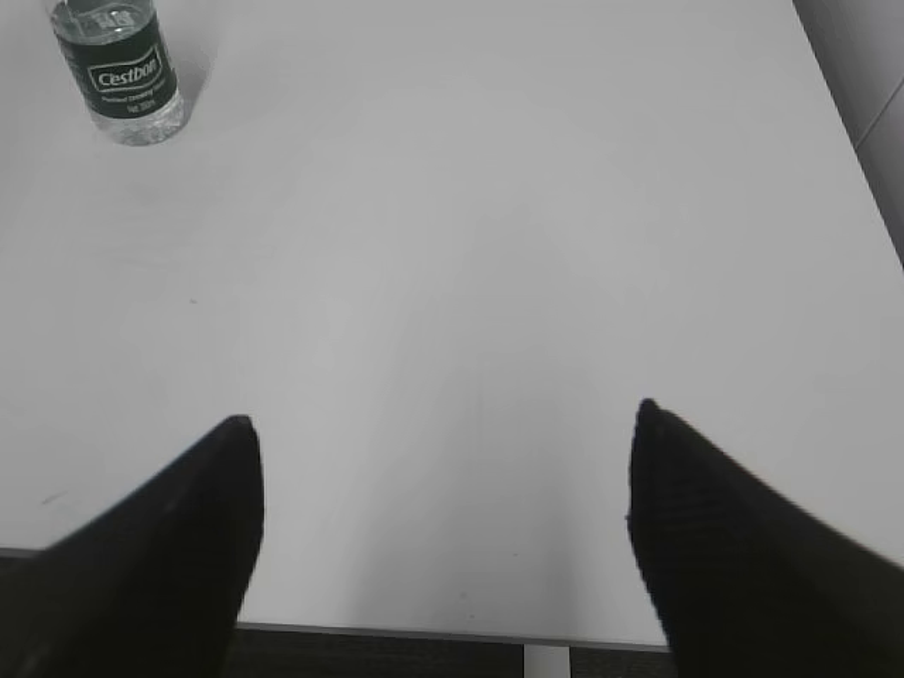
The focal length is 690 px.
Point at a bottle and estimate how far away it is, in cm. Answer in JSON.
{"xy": [116, 67], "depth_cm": 40.2}
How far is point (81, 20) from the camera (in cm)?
38.0
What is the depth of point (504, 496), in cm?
34.2
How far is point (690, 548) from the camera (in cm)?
9.6
